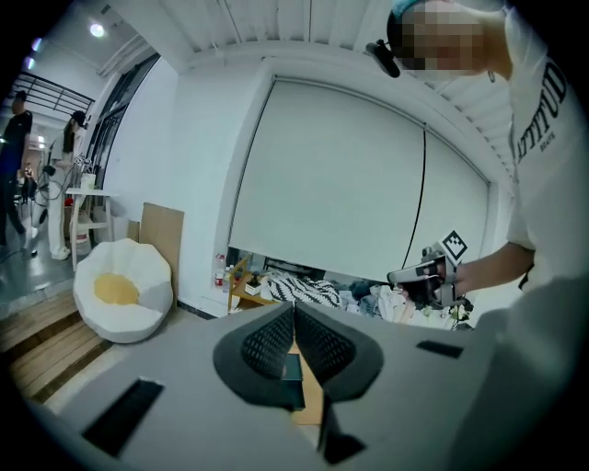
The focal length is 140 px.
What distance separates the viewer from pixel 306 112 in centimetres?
106.5

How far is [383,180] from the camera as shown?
3.721 ft

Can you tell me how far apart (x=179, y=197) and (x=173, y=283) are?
82.6 cm

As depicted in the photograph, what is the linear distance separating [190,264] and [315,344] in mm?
1384

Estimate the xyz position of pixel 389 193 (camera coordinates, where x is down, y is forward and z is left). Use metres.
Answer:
(-0.408, 1.148, -0.905)

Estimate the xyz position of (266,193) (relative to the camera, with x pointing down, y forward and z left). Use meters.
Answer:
(-0.375, 1.179, 0.249)

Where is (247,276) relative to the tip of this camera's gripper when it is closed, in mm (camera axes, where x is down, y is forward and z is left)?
(247, 878, 363)

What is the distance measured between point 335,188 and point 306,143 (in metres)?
0.477

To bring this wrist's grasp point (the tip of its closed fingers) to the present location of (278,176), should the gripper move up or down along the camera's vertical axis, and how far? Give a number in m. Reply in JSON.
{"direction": "up", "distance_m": 0.581}

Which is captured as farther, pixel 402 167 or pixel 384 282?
pixel 384 282

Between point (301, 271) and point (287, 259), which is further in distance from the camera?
point (301, 271)

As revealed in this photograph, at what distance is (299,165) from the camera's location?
3.736 ft

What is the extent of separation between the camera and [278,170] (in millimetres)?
1149

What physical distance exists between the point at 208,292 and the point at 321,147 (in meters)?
1.661

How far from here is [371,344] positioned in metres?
0.054

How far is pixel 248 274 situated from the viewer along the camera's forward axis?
1.012 metres

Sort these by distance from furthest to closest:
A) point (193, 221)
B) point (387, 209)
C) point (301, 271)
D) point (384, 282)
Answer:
point (301, 271), point (384, 282), point (387, 209), point (193, 221)

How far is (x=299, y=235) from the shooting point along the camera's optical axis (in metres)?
1.220

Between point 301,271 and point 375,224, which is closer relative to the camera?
point 375,224

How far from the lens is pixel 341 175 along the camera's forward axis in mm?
1140

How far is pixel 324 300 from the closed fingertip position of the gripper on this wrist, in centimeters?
72.8

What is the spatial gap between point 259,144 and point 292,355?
5.129 feet

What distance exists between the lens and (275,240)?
4.043ft

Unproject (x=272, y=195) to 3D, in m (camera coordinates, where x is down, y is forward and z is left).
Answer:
(-0.357, 1.180, 0.191)

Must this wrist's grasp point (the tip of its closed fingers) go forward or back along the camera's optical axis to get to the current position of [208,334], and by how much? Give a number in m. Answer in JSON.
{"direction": "back", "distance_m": 0.052}

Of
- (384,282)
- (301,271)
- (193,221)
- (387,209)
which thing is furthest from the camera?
(301,271)

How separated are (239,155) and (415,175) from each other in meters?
1.723
